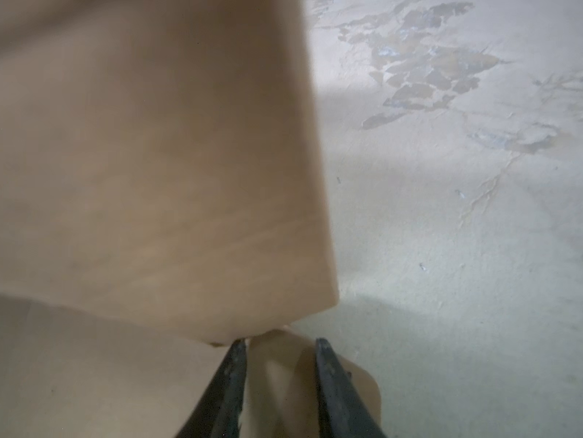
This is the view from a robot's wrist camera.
> Tell me how far into the scene the spot at 316,344 sits, measured from the camera. Answer in millimetres. Roughly is fine.
91 mm
> Tell me how far into the scene the spot at 523,263 sits, measured from the camera. Answer in millimetres. Roughly is fine.
136 mm
> Tell me how far into the scene the spot at 482,349 sits, measured from the camera. Answer in millimetres. Roughly is fine.
123 mm
> Tell me how far into the scene the spot at 395,158 sits, measured from the camera. Answer in millimetres. Roughly is fine.
186 mm
> Tell me how far into the scene the spot at 327,409 sits, measured from the camera. Answer in millimetres. Roughly is fine.
68 mm
> Tell me how far into the scene the spot at 549,330 sits, measured from the camera. Answer in millimetres. Roughly is fine.
121 mm
> How far is the spot at 466,193 from me, looking through this camera (millimetres)? Roughly is fine.
160 mm
> How far are the spot at 523,263 and the spot at 482,349 from each other (millimetres)? Roughly is fine.
49 mm
